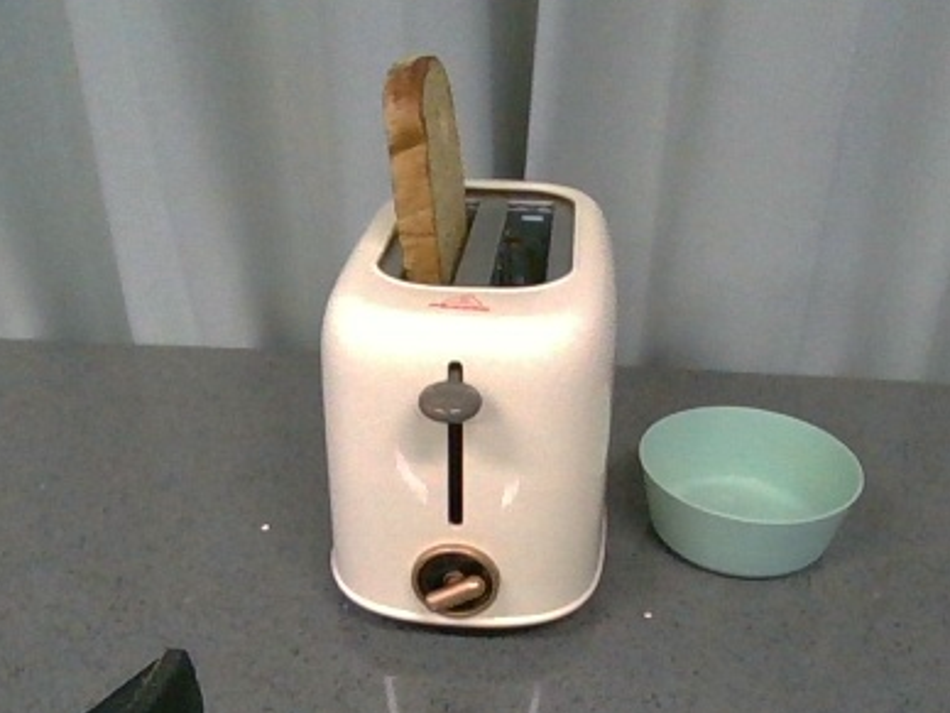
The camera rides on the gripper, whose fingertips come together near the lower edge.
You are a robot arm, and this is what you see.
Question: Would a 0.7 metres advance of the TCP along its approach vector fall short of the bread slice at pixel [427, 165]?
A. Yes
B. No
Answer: B

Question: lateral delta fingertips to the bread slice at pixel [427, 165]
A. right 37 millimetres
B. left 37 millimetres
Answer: B

